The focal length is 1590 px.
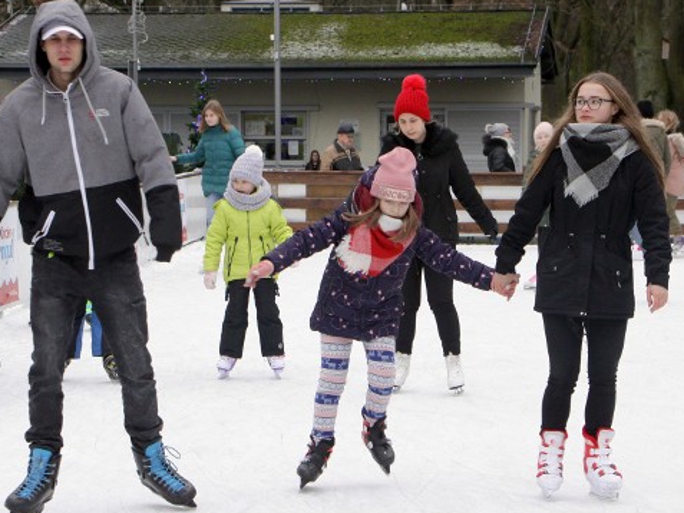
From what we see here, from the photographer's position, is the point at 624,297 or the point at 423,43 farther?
the point at 423,43

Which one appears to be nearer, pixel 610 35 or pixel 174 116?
pixel 174 116

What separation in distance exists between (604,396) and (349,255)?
1.06 meters

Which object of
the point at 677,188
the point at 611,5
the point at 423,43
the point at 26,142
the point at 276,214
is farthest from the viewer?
the point at 611,5

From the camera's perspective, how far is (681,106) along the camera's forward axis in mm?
33320

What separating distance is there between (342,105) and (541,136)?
22438 mm

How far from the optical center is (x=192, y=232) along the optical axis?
18.9 m

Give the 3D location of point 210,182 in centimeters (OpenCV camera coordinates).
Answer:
(-130, -73, 1573)

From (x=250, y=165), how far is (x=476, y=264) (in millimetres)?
3007

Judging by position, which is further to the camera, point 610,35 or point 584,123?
point 610,35

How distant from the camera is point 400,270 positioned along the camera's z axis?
6.02 meters

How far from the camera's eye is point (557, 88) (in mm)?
40032

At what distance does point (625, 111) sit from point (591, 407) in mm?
1082

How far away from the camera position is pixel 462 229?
20.5 m

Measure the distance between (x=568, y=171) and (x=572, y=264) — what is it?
1.10 feet

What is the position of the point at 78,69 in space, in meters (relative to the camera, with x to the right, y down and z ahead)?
(-0.88, -0.62, 5.32)

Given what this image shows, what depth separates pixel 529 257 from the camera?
17724mm

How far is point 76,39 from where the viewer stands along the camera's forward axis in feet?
17.3

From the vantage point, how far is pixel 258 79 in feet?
107

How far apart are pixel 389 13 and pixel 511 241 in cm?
2967

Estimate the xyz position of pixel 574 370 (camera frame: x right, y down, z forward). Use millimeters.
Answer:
(848, 416, 5819)

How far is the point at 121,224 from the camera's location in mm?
5342

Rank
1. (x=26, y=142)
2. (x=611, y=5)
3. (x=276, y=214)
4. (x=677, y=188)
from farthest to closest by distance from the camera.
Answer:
1. (x=611, y=5)
2. (x=677, y=188)
3. (x=276, y=214)
4. (x=26, y=142)
